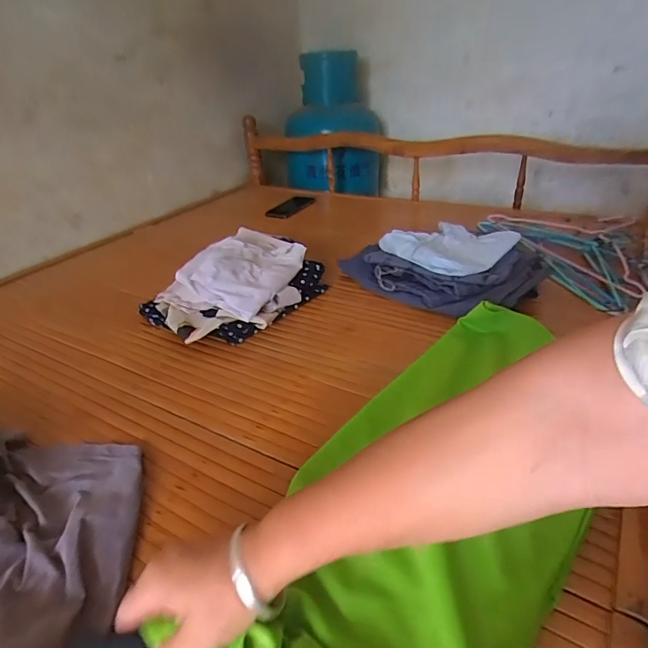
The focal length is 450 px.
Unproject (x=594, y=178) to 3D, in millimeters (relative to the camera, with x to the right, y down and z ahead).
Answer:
(822, -443, 1375)

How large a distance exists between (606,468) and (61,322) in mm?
824

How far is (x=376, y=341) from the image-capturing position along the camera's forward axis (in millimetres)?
665

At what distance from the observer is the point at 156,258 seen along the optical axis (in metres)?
1.012

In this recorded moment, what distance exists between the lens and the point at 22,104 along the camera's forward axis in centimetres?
95.3

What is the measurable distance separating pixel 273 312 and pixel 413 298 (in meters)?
0.233

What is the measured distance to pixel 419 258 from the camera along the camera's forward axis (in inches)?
30.18

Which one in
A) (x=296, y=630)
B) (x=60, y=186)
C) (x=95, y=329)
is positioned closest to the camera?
(x=296, y=630)

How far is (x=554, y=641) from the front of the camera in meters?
0.329

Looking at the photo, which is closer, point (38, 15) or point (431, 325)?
point (431, 325)

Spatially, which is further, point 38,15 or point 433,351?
point 38,15

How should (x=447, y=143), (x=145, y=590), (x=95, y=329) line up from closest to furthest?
(x=145, y=590), (x=95, y=329), (x=447, y=143)

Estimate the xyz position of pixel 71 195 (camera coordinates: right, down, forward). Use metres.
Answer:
(-0.620, -0.315, 1.113)

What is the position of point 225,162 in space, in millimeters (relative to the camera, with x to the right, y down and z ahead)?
(-314, -518, 1447)

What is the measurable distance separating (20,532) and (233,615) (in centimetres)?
27.3

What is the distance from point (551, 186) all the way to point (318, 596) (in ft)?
4.721

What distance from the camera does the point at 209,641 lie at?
0.894ft

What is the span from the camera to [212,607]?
27.3 centimetres

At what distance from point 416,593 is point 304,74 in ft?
5.427

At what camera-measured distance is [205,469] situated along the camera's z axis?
486 mm

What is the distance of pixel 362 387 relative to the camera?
1.910 ft

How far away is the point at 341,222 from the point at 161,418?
71.7 centimetres

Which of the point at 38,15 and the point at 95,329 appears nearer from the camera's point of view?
the point at 95,329
